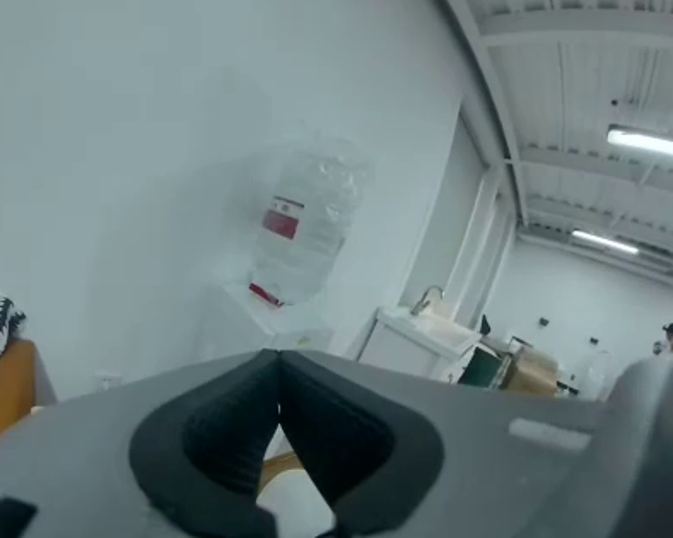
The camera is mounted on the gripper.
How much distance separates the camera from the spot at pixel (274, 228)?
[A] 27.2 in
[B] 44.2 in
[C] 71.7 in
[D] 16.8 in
[A]
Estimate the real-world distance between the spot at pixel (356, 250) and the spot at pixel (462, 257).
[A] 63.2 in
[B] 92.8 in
[B]
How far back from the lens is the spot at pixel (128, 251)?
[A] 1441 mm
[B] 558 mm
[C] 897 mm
[B]
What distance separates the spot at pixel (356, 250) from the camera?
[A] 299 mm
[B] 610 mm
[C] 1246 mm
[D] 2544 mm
[C]
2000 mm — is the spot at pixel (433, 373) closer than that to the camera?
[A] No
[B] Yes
[B]
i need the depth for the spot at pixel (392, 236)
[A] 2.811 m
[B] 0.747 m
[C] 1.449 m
[C]
